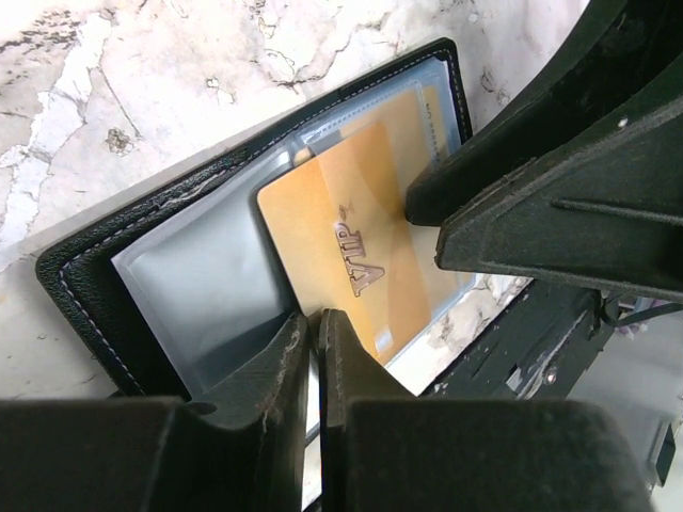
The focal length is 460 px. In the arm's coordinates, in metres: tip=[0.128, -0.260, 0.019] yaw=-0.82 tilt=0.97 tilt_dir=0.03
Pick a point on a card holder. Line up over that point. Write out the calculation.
Card holder: pixel (78, 274)
Spot straight below the gripper: (306, 315)
Offset right in the image ≈ -0.066 m
Offset up in the image ≈ 0.025 m
Image right, in the arm's axes = (cos(yaw), sin(yaw)) = (cos(-0.82), sin(-0.82)) = (0.682, -0.731)
Image up, in the arm's axes = (-sin(yaw), cos(yaw)) = (0.731, 0.682)
Move = offset right · image right + offset up · image up = -0.066 · (0.682, -0.731) + 0.025 · (0.731, 0.682) = (-0.027, 0.065) m
New position = tip + move = (0.128, -0.260) + (-0.027, 0.065) = (0.101, -0.195) m
Length of the move = √((-0.027)² + 0.065²) = 0.070 m
Lined up already (within 0.02 m)? 0.070 ≥ 0.02, so no
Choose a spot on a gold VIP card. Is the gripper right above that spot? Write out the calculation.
Gold VIP card: pixel (358, 256)
Spot straight below the gripper: (306, 315)
Offset right in the image ≈ 0.021 m
Offset up in the image ≈ 0.017 m
Image right, in the arm's axes = (cos(yaw), sin(yaw)) = (cos(-0.82), sin(-0.82)) = (0.682, -0.731)
Image up, in the arm's axes = (-sin(yaw), cos(yaw)) = (0.731, 0.682)
Move = offset right · image right + offset up · image up = 0.021 · (0.682, -0.731) + 0.017 · (0.731, 0.682) = (0.027, -0.004) m
New position = tip + move = (0.128, -0.260) + (0.027, -0.004) = (0.155, -0.264) m
Length of the move = √(0.027² + (-0.004)²) = 0.027 m
Lined up (within 0.02 m)? 0.027 ≥ 0.02, so no
